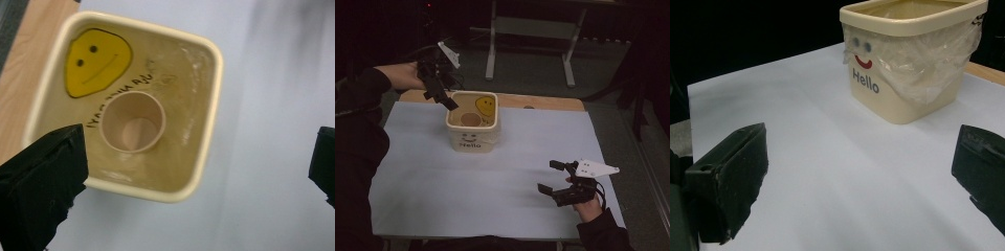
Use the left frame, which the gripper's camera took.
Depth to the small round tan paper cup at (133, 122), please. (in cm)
Around 34.0cm.

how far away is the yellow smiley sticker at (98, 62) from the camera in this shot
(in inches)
Around 10.2in.

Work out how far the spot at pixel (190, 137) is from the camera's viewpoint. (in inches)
Around 8.8in.

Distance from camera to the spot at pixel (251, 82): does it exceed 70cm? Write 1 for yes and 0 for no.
0

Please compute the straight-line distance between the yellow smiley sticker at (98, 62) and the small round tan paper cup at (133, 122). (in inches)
Around 4.3in.

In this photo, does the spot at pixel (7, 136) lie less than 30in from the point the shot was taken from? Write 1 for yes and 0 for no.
1

